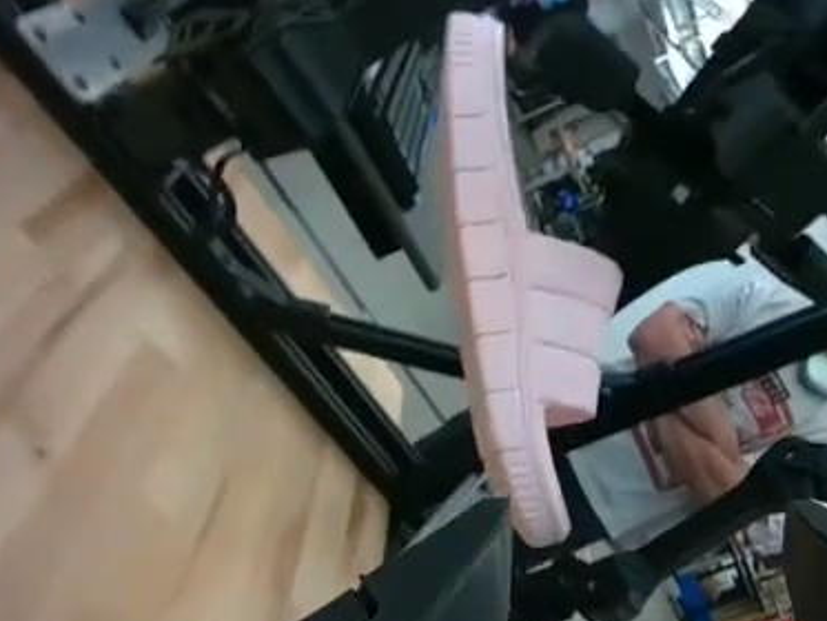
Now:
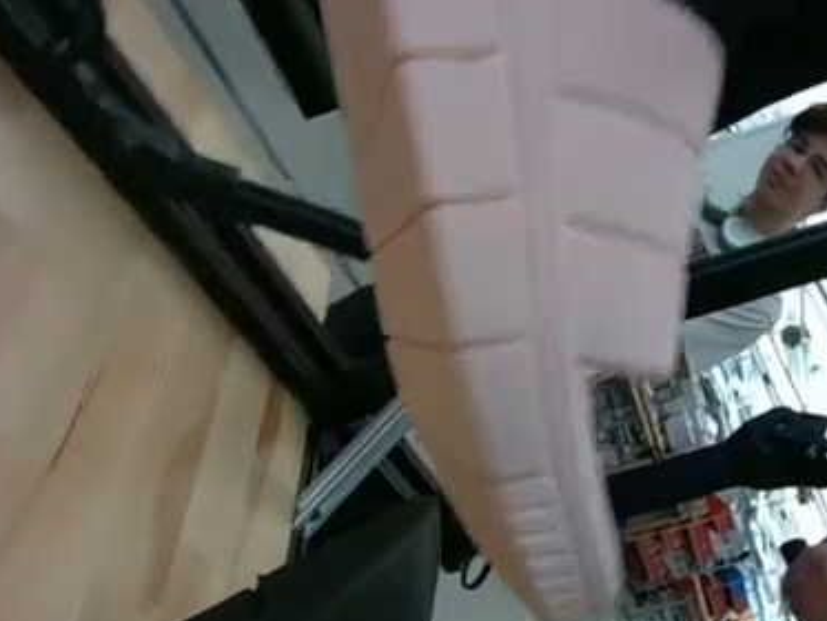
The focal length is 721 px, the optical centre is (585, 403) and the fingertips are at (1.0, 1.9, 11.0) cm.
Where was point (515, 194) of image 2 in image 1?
[513, 330]
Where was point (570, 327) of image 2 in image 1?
[536, 385]
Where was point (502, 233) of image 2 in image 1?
[506, 347]
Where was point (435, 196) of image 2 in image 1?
[479, 331]
